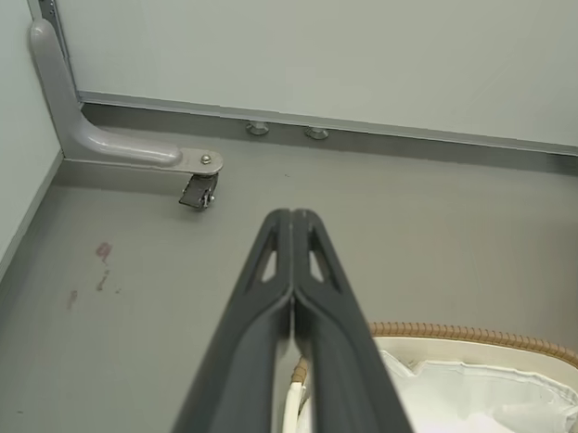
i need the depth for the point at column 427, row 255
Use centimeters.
66.1cm
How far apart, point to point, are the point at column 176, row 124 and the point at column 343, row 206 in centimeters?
31.8cm
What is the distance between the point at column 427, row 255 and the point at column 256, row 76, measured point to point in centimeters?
35.9cm
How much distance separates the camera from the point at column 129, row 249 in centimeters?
59.5cm
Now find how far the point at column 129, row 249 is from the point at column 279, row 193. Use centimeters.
23.6cm
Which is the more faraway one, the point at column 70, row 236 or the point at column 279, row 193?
The point at column 279, row 193
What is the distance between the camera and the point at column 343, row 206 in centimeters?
70.3cm
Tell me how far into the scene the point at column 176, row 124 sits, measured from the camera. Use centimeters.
77.0cm
